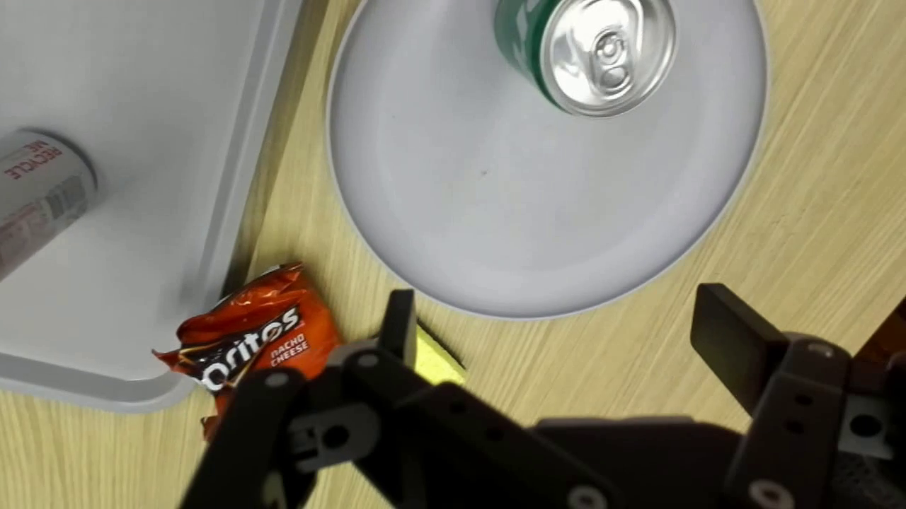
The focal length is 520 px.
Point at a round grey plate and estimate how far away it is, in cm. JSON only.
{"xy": [538, 212], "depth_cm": 34.9}
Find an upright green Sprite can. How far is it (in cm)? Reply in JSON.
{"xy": [609, 57], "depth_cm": 20.0}
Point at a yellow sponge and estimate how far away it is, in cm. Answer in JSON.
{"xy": [437, 359], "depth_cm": 38.7}
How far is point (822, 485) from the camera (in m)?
0.07
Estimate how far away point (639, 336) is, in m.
0.42
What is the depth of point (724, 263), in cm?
38.8
